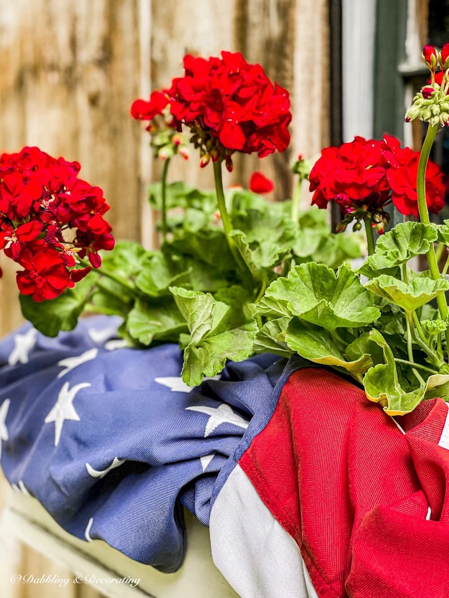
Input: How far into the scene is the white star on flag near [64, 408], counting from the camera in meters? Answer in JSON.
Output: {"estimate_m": 0.767}
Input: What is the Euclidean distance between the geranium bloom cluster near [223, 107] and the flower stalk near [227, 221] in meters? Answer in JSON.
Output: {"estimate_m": 0.108}
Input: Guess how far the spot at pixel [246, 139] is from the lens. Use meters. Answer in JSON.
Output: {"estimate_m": 0.694}
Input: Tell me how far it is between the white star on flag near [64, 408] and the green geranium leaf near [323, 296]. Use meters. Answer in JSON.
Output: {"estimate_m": 0.258}
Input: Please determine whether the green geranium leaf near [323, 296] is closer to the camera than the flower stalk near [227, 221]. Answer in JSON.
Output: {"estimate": true}
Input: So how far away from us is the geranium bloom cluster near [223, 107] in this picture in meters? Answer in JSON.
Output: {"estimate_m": 0.680}
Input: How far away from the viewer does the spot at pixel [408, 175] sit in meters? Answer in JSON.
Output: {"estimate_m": 0.642}
